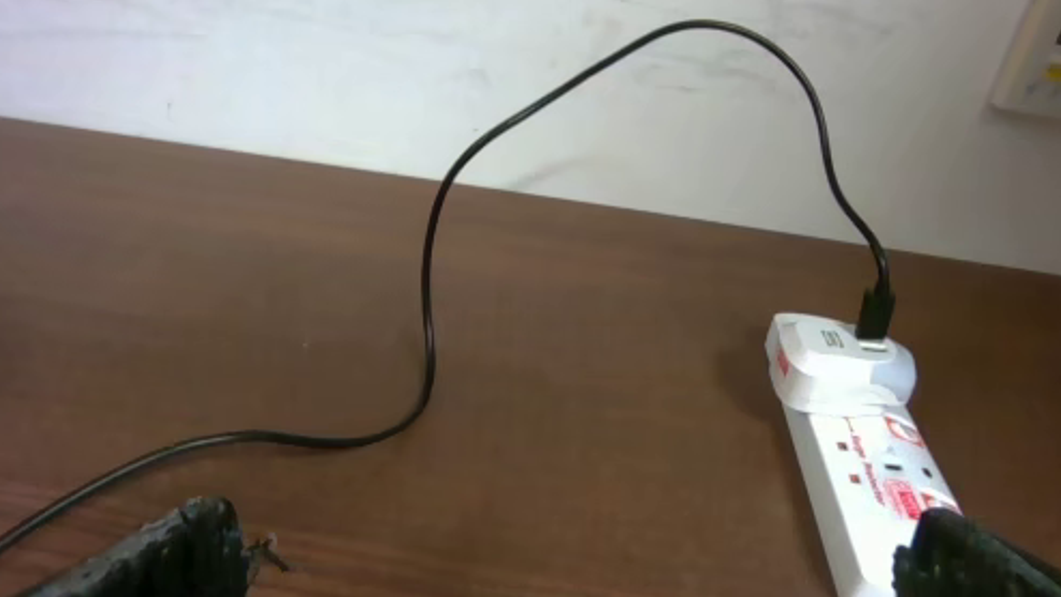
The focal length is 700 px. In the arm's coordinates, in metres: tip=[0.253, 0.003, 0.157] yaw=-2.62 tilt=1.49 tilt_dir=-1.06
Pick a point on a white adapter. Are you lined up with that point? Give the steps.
White adapter: at (840, 379)
Spot straight below the gripper: below the picture
Error right in the picture ≈ 0.150 m
Error up in the picture ≈ 0.223 m
Picture right, in the arm's axes = (cos(yaw), sin(yaw)) = (cos(-2.62), sin(-2.62)) = (-0.867, -0.498)
Picture up, in the arm's axes = (-sin(yaw), cos(yaw)) = (0.498, -0.867)
Move = error right × picture right + error up × picture up = 0.150 × (-0.867, -0.498) + 0.223 × (0.498, -0.867) = (-0.019, -0.268) m
Goal = tip + move = (0.253, 0.003) + (-0.019, -0.268) = (0.234, -0.265) m
Distance to move = √((-0.019)² + (-0.268)²) = 0.269 m
Lined up (within 0.02 m)? 0.269 ≥ 0.02, so no
